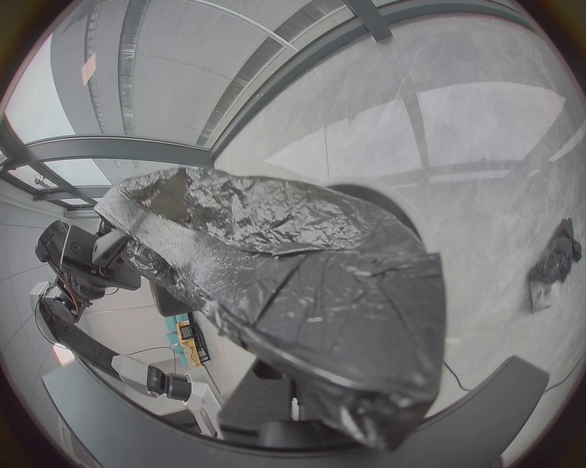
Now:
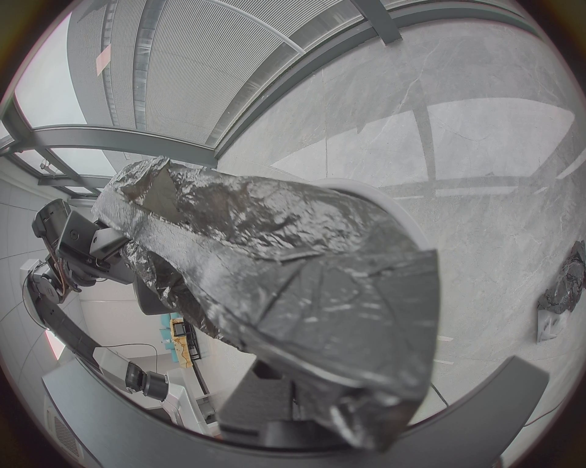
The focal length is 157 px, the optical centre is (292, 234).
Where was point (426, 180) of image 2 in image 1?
[420, 169]
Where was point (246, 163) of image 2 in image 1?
[245, 162]
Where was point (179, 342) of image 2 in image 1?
[187, 345]
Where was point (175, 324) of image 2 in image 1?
[182, 327]
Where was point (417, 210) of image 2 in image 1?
[413, 198]
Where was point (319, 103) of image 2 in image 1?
[315, 100]
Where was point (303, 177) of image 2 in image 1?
[305, 172]
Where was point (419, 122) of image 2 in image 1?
[411, 117]
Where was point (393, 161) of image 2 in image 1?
[389, 154]
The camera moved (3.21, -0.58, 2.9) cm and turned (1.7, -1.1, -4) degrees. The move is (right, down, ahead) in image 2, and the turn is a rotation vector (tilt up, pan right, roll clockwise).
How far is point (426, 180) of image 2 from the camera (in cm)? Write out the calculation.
In image 1: (420, 169)
Lens distortion: too large to triangulate
Estimated depth ~ 24.9 cm
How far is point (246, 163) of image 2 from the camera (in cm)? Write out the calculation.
In image 1: (245, 162)
Lens distortion: small
Corrected for the turn = (245, 162) rotated by (-1.7, 1.1, 4) degrees = (254, 165)
Disparity in x = 254 - 246 = 8 px, too small to triangulate
Estimated depth ~ 82.7 cm
